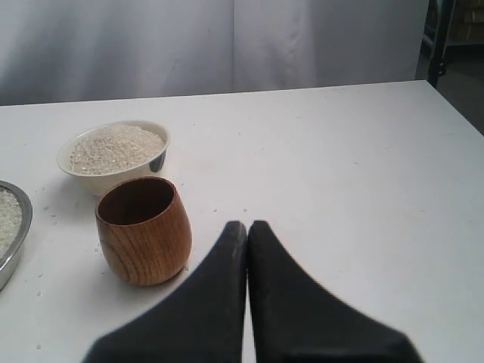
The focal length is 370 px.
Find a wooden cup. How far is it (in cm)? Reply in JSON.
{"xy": [144, 224], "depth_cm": 28.5}
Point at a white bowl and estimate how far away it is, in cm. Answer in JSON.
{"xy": [96, 184], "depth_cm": 39.9}
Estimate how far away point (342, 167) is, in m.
0.459
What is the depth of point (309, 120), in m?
0.567
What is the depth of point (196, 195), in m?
0.433
